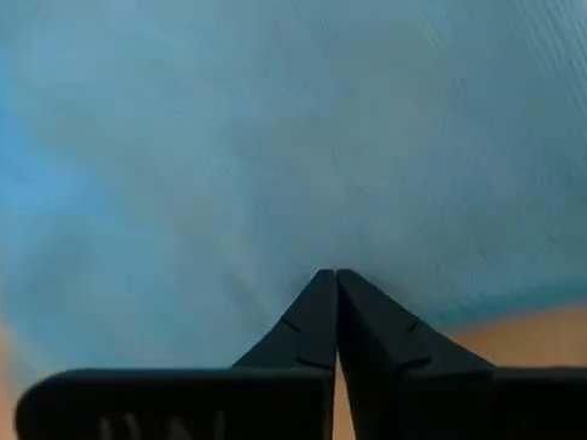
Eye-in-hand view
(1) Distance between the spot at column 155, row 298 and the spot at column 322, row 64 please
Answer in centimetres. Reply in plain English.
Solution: The segment joining the spot at column 155, row 298 and the spot at column 322, row 64 has a length of 9.1 cm.
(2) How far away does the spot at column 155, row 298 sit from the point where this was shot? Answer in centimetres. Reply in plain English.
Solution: The distance between the camera and the spot at column 155, row 298 comes out to 13.1 cm.
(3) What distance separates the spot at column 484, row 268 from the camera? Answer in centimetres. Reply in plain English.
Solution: In camera coordinates, the spot at column 484, row 268 has a depth of 10.4 cm.
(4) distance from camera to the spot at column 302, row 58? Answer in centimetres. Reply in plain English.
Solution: The spot at column 302, row 58 sits 11.6 cm from the camera.
